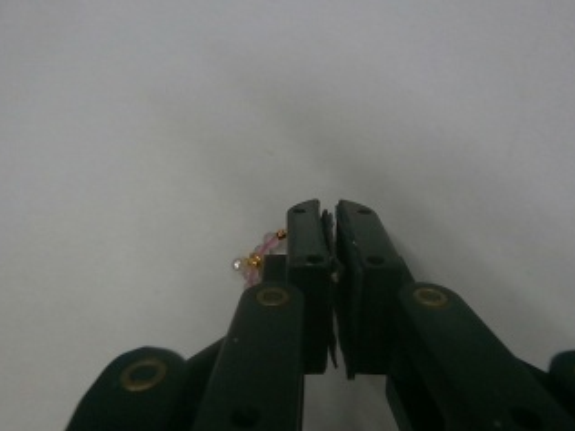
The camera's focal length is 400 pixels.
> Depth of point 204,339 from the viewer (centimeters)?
~11.1 centimeters
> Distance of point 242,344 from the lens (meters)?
~0.061 meters
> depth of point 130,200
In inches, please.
~5.0 inches
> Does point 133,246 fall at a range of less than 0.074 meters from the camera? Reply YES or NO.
NO
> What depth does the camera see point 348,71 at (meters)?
~0.143 meters
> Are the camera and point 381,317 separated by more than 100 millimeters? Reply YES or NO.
NO
